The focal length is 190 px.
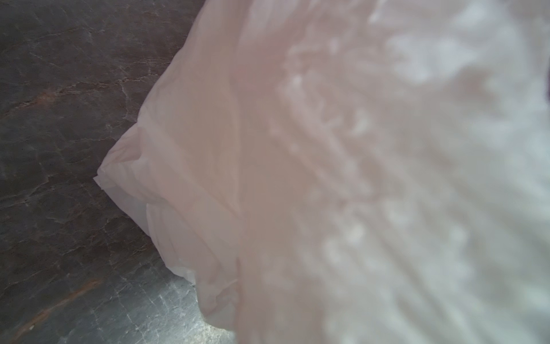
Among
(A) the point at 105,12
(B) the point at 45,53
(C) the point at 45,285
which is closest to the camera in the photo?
(C) the point at 45,285

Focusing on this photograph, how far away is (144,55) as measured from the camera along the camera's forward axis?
23.8cm

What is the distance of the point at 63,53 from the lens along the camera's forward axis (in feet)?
0.654

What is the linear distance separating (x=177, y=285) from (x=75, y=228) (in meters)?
0.104

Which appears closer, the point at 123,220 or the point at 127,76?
the point at 123,220

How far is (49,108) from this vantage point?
0.184 metres

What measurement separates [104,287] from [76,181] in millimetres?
96

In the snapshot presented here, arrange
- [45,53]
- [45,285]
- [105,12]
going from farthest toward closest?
[105,12] > [45,53] > [45,285]

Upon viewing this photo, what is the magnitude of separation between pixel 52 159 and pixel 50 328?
5.19 inches

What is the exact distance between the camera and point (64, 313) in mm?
158

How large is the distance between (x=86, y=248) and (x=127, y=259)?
0.034m

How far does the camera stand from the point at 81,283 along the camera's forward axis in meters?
0.167

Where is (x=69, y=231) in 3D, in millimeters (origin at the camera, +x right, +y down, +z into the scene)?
(-181, 51, 171)

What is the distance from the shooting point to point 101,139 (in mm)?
198

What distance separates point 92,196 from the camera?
18.4 centimetres

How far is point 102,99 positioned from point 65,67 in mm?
42

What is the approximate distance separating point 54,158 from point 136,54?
0.139 meters

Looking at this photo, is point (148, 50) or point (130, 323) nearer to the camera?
point (130, 323)

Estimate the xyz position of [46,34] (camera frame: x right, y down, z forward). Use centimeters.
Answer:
(-23.1, -13.0, 19.6)

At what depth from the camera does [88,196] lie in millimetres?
183

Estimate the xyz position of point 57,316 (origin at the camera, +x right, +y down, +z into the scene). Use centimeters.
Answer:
(-17.5, 11.1, 15.6)

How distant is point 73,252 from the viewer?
0.554ft

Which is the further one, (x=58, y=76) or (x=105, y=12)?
(x=105, y=12)
